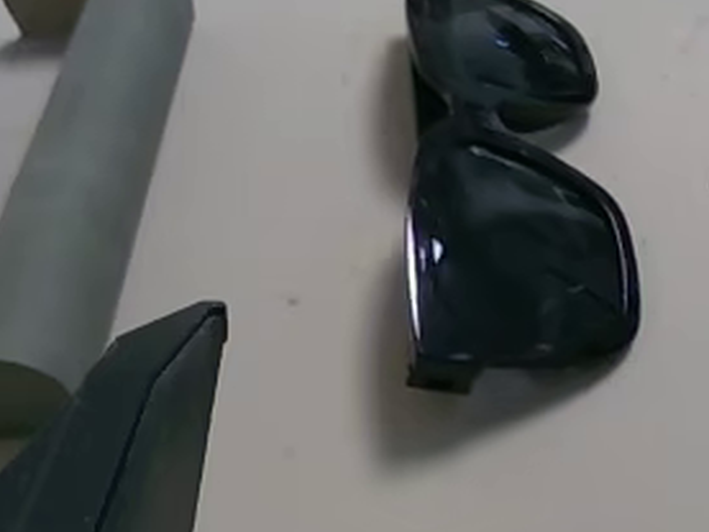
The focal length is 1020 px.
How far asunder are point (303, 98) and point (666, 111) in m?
0.103

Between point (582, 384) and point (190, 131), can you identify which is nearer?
point (582, 384)

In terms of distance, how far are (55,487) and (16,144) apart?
0.229 m

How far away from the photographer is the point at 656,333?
0.222m

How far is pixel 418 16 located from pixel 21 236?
12.1 cm

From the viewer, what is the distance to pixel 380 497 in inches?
7.95

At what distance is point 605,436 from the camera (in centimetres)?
20.5

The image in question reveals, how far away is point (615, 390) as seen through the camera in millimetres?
213

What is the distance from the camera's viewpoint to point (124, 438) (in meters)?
0.093

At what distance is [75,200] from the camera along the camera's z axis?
243 mm

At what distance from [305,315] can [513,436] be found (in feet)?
0.193

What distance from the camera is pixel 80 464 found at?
8.9 centimetres

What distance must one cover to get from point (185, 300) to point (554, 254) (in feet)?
0.293

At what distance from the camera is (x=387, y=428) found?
0.214m

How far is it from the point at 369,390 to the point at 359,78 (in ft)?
0.376

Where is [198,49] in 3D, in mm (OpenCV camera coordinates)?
(-48, -67, 320)

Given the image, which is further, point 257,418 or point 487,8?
point 487,8

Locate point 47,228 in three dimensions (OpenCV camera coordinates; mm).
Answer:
(-70, -8, 235)

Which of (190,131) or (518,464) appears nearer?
(518,464)

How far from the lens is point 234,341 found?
0.776 ft

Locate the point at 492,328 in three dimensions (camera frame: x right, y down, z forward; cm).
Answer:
(3.0, 1.4, 21.6)
